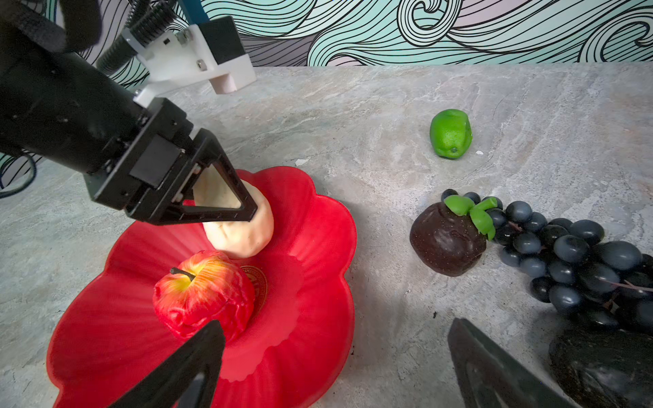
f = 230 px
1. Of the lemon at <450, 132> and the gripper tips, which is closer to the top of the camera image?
The lemon at <450, 132> is nearer the top of the camera image than the gripper tips.
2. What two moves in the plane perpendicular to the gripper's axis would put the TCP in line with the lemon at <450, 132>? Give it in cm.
To center the lemon at <450, 132> on the tool axis, the gripper moves 14.0 cm to the right and 3.2 cm up.
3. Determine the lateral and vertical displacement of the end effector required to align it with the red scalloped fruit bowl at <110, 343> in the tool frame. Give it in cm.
Move the gripper 19.0 cm to the left and 10.1 cm down.
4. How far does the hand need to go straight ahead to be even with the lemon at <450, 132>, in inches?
8.6 in.
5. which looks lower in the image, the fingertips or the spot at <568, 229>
The fingertips are lower in the image.
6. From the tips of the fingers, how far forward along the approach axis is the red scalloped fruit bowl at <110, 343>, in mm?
Approximately 63 mm.
